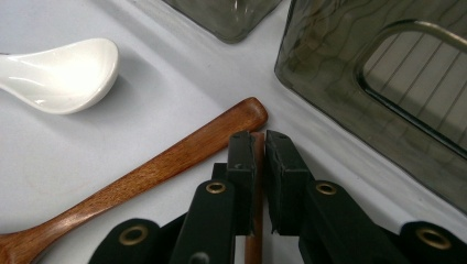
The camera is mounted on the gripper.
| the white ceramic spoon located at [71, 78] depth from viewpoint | 11.5 centimeters |
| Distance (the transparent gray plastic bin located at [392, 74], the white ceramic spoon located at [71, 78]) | 16.0 centimeters |
